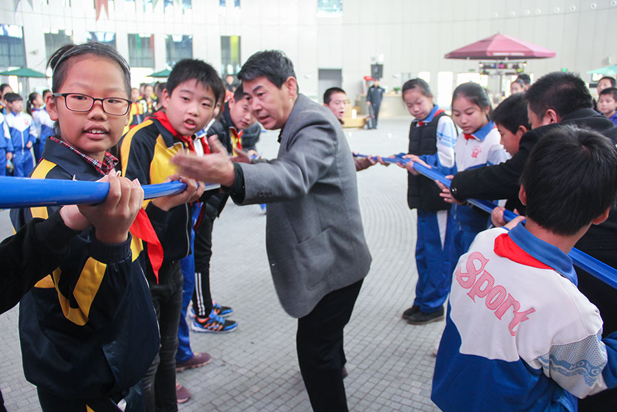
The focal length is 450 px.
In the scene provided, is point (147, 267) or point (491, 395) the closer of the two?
point (491, 395)

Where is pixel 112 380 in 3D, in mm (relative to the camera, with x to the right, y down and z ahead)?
(-602, 533, 1377)

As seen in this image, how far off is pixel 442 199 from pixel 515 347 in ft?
7.81

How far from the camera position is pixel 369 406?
8.79 ft

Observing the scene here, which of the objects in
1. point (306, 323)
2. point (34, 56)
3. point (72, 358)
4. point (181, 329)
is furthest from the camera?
point (34, 56)

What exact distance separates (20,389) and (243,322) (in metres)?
1.57

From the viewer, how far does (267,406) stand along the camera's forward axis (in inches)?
105

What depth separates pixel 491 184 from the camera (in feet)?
7.77

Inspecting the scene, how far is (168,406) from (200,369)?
2.47 feet

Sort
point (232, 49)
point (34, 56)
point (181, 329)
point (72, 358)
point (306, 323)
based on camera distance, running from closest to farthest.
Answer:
point (72, 358)
point (306, 323)
point (181, 329)
point (34, 56)
point (232, 49)

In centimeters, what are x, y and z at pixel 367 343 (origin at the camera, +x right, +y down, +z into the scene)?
(44, 104, 339)

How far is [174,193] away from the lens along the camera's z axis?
1.78 meters

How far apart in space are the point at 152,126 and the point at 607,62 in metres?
24.8

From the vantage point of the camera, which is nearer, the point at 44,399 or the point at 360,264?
the point at 44,399

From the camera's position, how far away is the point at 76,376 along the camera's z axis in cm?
133

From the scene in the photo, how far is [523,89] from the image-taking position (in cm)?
790

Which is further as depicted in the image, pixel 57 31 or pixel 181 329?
pixel 57 31

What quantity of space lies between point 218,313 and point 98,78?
9.01ft

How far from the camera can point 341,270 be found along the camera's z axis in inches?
85.2

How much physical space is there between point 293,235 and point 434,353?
1809 mm

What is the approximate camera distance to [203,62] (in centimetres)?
256

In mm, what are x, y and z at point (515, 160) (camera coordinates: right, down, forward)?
(1048, -230, 2268)

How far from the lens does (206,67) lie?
250 cm
